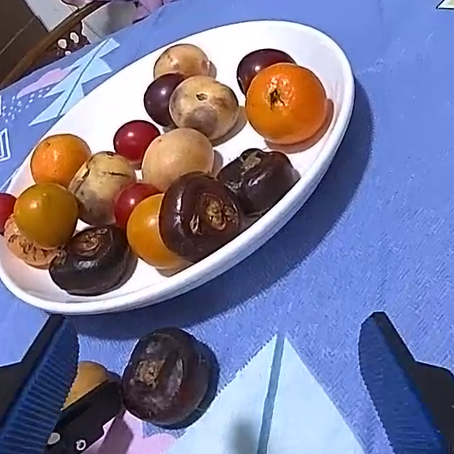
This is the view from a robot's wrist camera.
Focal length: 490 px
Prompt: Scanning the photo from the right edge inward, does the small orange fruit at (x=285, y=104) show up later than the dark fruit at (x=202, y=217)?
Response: no

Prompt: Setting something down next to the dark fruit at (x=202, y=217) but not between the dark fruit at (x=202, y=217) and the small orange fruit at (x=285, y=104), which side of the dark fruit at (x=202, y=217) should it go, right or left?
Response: left

